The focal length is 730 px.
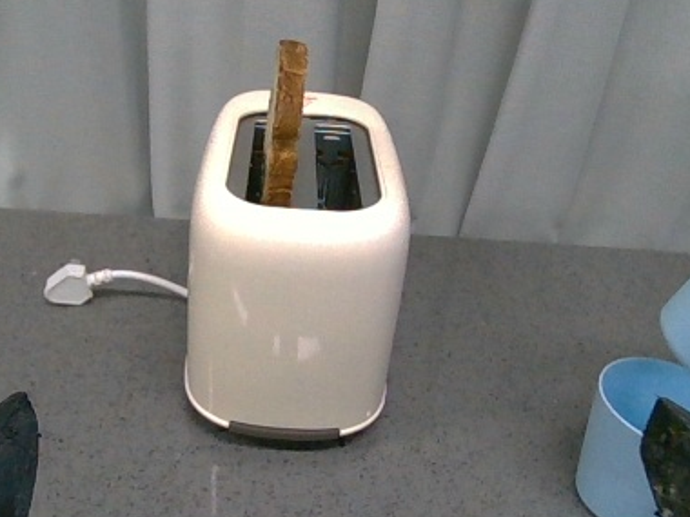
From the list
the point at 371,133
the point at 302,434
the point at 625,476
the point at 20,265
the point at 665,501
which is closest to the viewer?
the point at 665,501

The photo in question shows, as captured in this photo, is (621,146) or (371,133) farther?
(621,146)

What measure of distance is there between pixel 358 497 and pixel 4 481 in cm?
38.0

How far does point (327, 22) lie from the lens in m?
0.632

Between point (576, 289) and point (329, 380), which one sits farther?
point (576, 289)

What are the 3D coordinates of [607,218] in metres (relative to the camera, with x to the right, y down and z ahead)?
(0.254, -0.038, 0.740)

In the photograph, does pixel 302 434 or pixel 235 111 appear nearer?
pixel 302 434

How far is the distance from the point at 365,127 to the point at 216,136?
0.104 m

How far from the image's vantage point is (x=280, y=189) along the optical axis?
0.405m

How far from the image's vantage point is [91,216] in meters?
0.698

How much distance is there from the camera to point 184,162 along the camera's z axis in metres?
0.689

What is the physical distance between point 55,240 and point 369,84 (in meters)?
0.320

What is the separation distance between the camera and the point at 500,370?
0.564m

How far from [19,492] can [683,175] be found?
0.731m

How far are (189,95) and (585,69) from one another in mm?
346

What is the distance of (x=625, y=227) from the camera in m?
0.744

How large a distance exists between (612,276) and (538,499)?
30.9 centimetres

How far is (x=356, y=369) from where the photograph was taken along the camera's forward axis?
442mm

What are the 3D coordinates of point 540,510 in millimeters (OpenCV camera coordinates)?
(119, 155, 451)

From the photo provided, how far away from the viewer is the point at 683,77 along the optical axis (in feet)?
2.189

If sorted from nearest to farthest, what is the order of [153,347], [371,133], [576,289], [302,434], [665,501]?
[665,501] → [302,434] → [371,133] → [153,347] → [576,289]

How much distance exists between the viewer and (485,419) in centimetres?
51.3

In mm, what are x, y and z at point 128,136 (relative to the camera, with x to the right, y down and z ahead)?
(-207, -116, 680)
